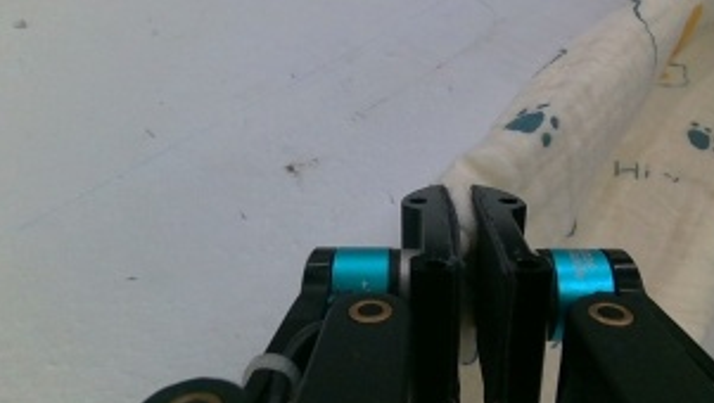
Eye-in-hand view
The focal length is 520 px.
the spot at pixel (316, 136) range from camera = 20.8 centimeters
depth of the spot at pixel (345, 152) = 20.3 centimeters
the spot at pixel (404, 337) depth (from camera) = 6.5 centimeters
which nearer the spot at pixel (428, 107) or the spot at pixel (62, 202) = the spot at pixel (62, 202)
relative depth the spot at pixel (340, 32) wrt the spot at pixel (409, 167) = 6.2 centimeters
